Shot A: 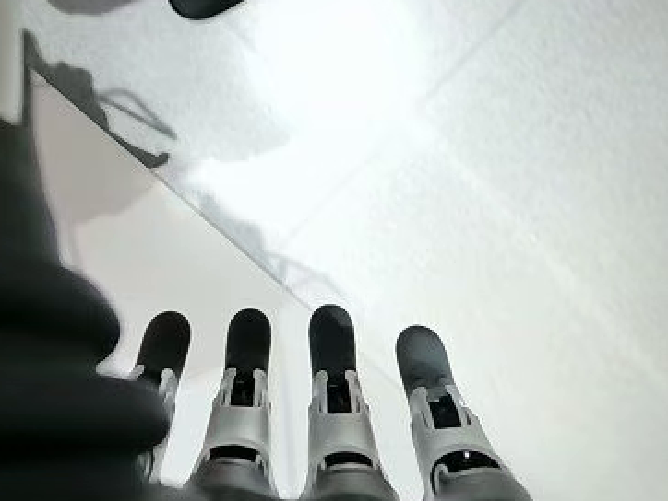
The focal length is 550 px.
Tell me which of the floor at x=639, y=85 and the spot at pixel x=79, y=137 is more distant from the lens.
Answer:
floor at x=639, y=85
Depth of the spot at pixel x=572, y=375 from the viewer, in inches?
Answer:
26.9
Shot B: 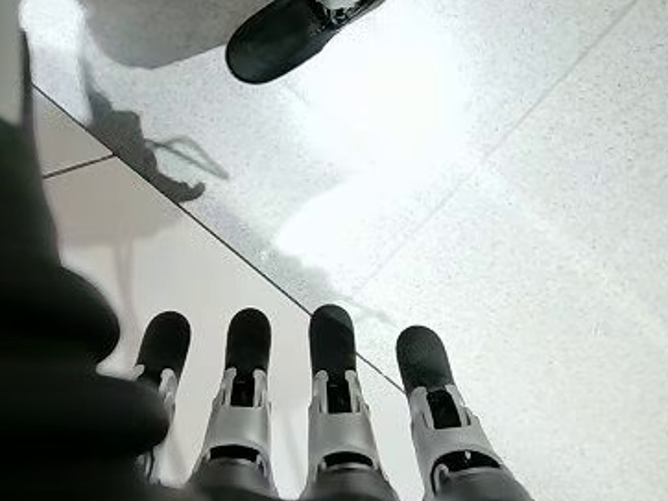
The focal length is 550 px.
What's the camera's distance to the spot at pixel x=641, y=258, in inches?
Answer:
23.2
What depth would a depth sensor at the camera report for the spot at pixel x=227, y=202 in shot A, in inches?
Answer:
22.3
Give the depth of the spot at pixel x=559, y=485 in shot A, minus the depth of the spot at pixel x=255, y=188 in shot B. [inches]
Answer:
6.9
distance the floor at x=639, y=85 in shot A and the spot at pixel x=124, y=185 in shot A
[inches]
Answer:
20.2
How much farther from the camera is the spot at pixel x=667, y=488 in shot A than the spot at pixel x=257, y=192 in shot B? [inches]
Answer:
8.0
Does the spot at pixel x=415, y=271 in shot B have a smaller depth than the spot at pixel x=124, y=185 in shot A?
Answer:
No
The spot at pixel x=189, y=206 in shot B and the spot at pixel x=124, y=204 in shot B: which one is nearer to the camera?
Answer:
spot at pixel x=124, y=204 in shot B
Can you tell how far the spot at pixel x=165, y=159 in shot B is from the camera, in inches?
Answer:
21.0
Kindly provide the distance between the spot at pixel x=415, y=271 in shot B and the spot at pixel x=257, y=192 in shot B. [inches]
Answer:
7.1
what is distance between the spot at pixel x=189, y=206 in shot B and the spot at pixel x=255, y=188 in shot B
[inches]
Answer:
2.8
